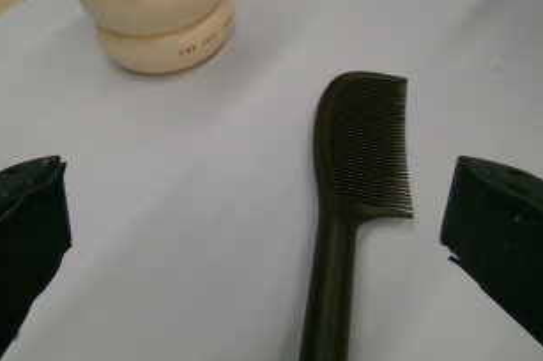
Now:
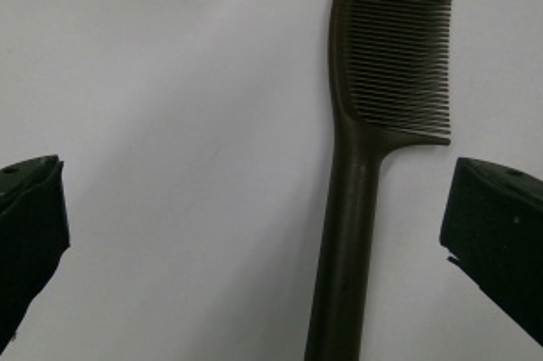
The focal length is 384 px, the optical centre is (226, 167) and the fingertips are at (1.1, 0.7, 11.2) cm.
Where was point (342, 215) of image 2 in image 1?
[326, 267]
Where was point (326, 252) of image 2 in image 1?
[312, 298]
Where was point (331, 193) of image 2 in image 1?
[317, 251]
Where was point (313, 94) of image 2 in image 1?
[301, 179]
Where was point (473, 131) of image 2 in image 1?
[432, 210]
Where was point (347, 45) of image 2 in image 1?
[328, 142]
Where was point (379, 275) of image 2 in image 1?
[360, 329]
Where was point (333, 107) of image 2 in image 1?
[317, 186]
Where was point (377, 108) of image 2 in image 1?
[355, 188]
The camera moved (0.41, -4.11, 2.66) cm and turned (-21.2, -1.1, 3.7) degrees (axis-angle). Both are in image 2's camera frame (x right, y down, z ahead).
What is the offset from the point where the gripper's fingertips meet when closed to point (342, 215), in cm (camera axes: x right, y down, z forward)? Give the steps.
Match in image 1: (326, 267)
Lens distortion: small
With the camera's turn undone = (326, 267) rotated by (21.2, 1.1, -3.7) degrees = (333, 116)
Shift in y = 116 - 215 = -99 px
Pixels from centre = 116 - 167 = -51 px
Depth = (focal length * move down - pixels from centre * move ahead) / shift = (384 * (-4.11) - (-51) * 2.66) / (-99) = (-1578.24 - (-135.66)) / (-99) = -1442.58 / (-99) = 14.6 cm
Right of the camera = (x - centre x) * depth / focal length = (342 - 226) * 14.6 / 384 = 4.4 cm
Down from the camera = (y - centre y) * depth / focal length = (215 - 167) * 14.6 / 384 = 1.8 cm
From the fingertips = (right, down, depth) - fingertips = (4.4, 1.8, 14.6) - (1.1, 0.7, 11.2) = (3.3, 1.1, 3.4) cm
Is that point where the fingertips would close? no
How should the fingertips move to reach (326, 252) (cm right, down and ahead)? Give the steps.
Match in image 1: (312, 298)
Lens distortion: small
With the camera's turn undone = (312, 298) rotated by (21.2, 1.1, -3.7) degrees = (319, 146)
Shift in y = 146 - 252 = -106 px
Pixels from centre = 146 - 167 = -21 px
Depth = (focal length * move down - pixels from centre * move ahead) / shift = (384 * (-4.11) - (-21) * 2.66) / (-106) = (-1578.24 - (-55.86)) / (-106) = -1522.38 / (-106) = 14.4 cm
Right of the camera = (x - centre x) * depth / focal length = (326 - 226) * 14.4 / 384 = 3.8 cm
Down from the camera = (y - centre y) * depth / focal length = (252 - 167) * 14.4 / 384 = 3.2 cm
From the fingertips = (right, down, depth) - fingertips = (3.8, 3.2, 14.4) - (1.1, 0.7, 11.2) = (2.7, 2.5, 3.2) cm
Is that point where the fingertips would close? no
